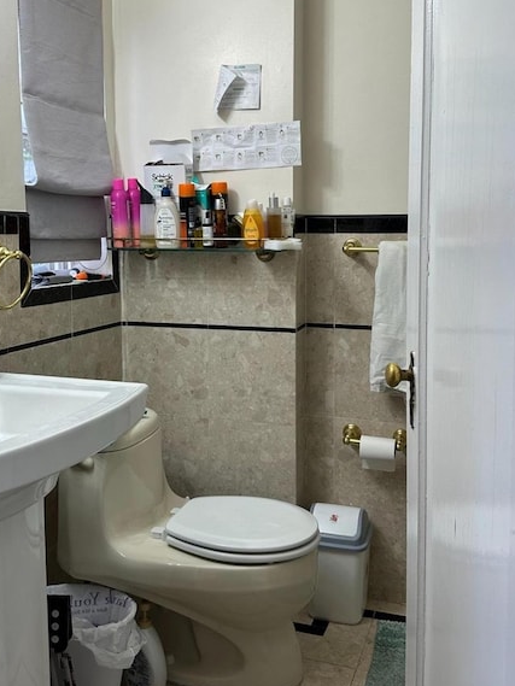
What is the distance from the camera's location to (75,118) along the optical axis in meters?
2.00

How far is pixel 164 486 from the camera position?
2114 millimetres

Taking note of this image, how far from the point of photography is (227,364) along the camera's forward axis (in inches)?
89.3

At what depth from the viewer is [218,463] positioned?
2333 millimetres

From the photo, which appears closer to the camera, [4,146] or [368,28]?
[4,146]

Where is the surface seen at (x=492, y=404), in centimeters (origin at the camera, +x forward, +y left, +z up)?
(63, -21, -6)

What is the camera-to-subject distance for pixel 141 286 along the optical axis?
2305 millimetres

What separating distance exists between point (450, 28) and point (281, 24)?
4.37 ft

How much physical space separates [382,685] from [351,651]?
0.17 m

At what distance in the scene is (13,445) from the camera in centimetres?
113

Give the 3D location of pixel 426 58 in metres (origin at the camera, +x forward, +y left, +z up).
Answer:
(1.05, -0.26, 0.44)

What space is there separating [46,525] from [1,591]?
0.72m

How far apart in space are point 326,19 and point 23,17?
3.08 feet

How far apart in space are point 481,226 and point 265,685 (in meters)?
1.61

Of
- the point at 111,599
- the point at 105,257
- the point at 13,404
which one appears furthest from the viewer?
the point at 105,257

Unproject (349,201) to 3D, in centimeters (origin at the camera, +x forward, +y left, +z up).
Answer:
(219, -29, 46)

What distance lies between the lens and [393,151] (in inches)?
83.6

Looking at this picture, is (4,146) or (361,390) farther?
(361,390)

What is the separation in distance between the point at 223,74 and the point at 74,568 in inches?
59.9

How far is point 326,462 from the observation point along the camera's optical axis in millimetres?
2362

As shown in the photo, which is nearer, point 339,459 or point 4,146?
point 4,146

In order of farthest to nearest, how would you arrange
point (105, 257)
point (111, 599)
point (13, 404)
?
point (105, 257) > point (111, 599) > point (13, 404)

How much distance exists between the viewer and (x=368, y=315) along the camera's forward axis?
2.23 m
